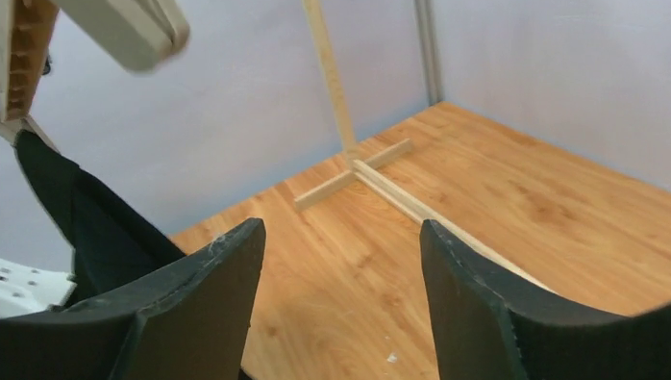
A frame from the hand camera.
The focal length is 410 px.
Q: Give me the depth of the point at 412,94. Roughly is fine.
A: Its depth is about 98 cm.
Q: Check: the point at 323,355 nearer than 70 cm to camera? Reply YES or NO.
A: YES
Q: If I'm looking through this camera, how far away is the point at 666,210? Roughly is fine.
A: About 56 cm from the camera.
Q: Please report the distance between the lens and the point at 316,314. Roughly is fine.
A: It's 58 cm away.
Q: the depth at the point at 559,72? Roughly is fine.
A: Looks like 66 cm.
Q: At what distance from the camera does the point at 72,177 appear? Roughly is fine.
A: I'd say 27 cm.
